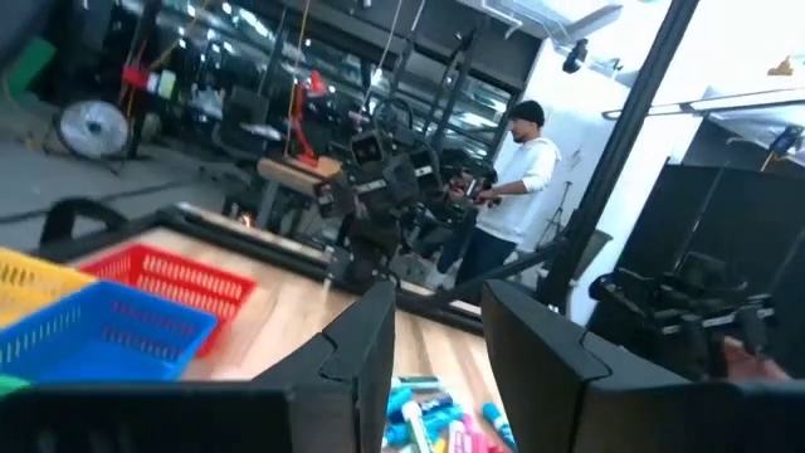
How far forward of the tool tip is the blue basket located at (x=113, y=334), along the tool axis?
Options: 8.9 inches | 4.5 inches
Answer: 8.9 inches
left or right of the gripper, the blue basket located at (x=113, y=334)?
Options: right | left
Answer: left
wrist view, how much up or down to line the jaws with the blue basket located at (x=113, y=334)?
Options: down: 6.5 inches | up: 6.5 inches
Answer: down: 6.5 inches
